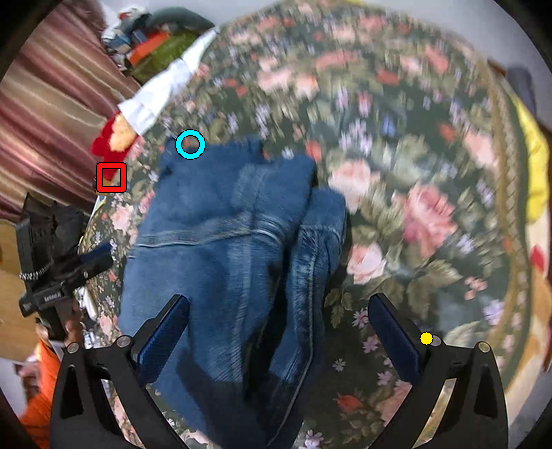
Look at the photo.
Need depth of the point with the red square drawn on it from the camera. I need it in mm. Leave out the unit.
457
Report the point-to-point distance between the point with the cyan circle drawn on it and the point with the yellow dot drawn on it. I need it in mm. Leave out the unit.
391
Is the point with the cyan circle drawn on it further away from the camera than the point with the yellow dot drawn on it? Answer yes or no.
Yes
